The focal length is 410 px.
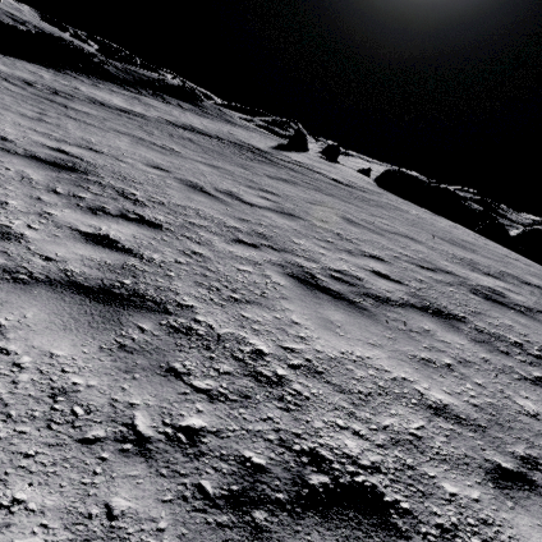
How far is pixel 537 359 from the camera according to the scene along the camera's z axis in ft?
16.0

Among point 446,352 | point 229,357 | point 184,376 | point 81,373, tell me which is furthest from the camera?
point 446,352

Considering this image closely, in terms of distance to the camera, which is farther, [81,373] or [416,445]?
[416,445]

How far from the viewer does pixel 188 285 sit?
12.4 feet

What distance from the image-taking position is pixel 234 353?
9.59 ft

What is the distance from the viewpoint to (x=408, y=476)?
223cm

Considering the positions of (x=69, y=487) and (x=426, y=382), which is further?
(x=426, y=382)

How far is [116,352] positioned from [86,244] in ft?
5.78

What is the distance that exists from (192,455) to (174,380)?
1.93 feet

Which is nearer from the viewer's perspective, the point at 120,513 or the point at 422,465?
the point at 120,513

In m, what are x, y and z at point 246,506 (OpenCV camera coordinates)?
(-0.11, 1.04, 1.74)

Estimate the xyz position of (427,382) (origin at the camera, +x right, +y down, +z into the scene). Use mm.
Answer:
(1367, 978, 3410)

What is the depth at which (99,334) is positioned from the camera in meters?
2.65

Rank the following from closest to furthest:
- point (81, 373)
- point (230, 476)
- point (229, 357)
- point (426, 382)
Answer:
point (230, 476) < point (81, 373) < point (229, 357) < point (426, 382)

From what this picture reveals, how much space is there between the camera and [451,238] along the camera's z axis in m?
13.6

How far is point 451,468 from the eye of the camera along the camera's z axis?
2405 millimetres

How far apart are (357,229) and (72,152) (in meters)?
5.93

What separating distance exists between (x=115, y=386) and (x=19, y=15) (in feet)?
228

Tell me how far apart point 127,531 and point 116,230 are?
353 cm

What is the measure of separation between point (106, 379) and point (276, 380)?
107cm

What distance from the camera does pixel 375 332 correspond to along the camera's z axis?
411cm

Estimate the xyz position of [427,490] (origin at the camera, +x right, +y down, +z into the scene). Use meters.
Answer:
(0.88, 1.24, 2.16)

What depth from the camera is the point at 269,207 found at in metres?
8.71
